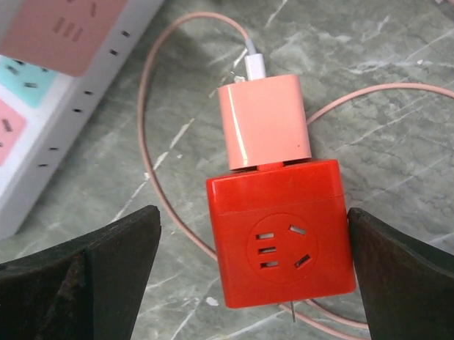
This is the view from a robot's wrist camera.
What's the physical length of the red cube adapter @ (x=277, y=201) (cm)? 10.3
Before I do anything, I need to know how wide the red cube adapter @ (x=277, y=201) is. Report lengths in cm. 5.7
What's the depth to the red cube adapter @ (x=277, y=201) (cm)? 13.6
